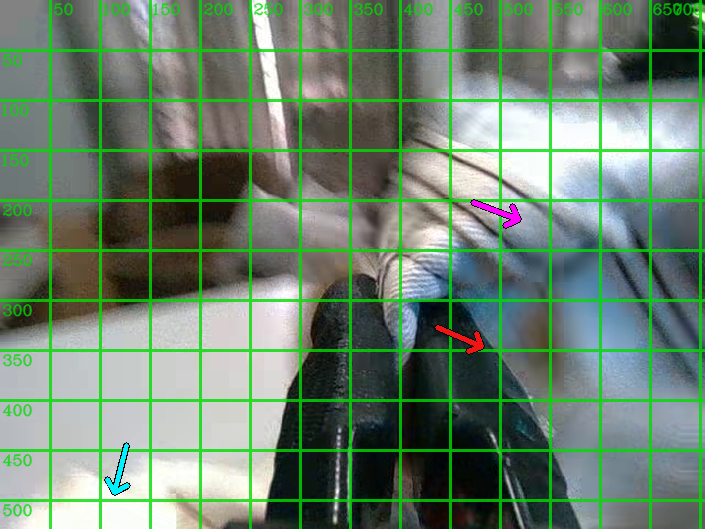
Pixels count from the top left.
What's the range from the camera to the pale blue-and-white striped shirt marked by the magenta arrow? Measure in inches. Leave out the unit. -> 3.0
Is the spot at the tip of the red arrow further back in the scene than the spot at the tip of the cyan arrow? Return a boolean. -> False
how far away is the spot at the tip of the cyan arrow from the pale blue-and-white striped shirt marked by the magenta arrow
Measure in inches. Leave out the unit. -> 13.1
